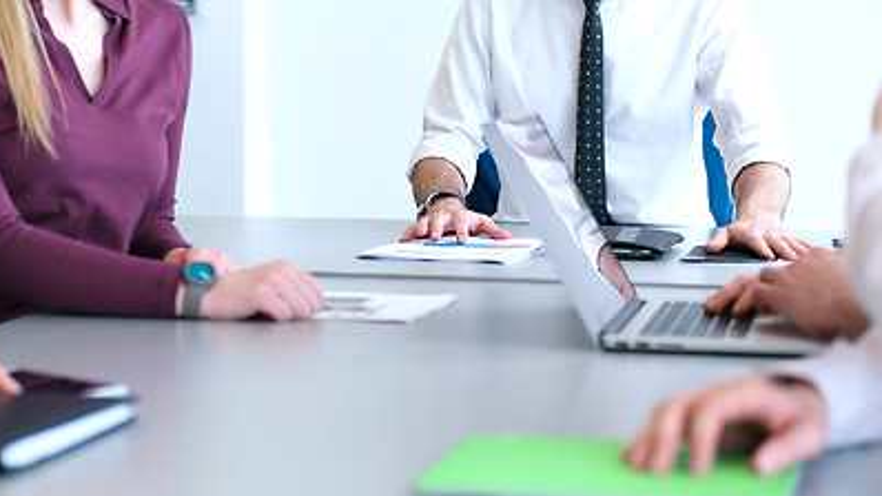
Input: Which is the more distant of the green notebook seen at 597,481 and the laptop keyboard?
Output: laptop keyboard
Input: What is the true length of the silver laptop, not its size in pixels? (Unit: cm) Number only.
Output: 37
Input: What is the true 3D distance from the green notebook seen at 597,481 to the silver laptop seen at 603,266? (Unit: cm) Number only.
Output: 66
